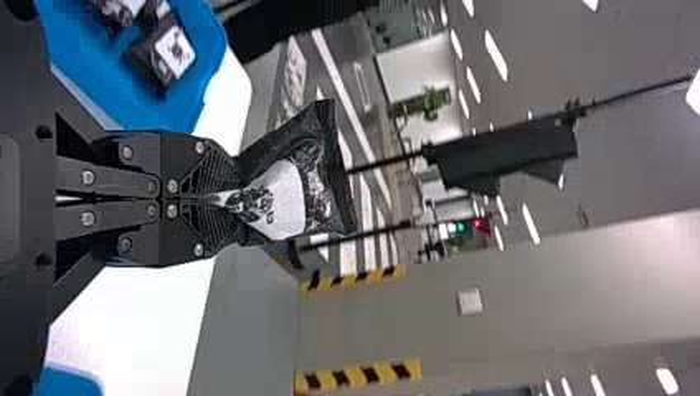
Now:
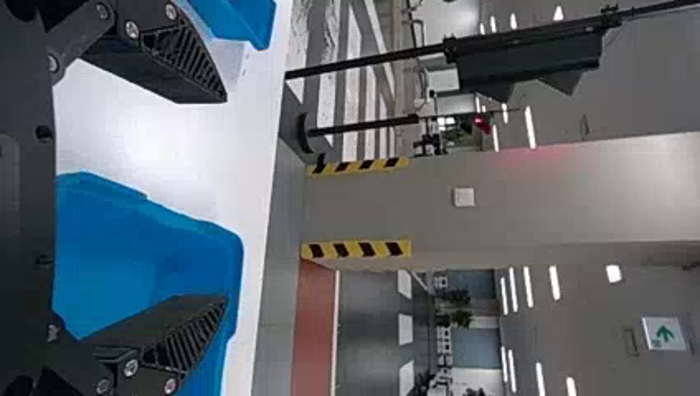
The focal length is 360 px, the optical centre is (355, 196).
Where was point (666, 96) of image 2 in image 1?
[654, 179]
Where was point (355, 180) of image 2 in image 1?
[352, 294]
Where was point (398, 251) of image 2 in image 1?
[406, 373]
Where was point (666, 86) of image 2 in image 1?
[651, 170]
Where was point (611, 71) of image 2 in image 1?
[594, 162]
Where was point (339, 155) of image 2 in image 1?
[336, 270]
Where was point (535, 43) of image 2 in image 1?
[510, 140]
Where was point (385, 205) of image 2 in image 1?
[386, 319]
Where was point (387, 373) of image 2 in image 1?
out of view
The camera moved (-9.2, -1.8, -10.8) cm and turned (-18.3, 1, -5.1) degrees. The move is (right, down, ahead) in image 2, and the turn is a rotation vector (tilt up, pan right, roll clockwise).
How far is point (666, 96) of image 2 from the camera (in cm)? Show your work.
Same point in image 1: (654, 179)
Lens distortion: small
Without the rotation = (654, 179) rotated by (18.3, -1, 5.1) degrees = (665, 88)
Disparity in y = 88 - 96 = -8 px, too small to triangulate
Depth ≈ 266.0 cm
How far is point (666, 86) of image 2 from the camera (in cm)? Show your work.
Same point in image 1: (651, 170)
Lens distortion: small
Without the rotation = (651, 170) rotated by (18.3, -1, 5.1) degrees = (666, 78)
Disparity in y = 78 - 86 = -8 px, too small to triangulate
Depth ≈ 265.3 cm
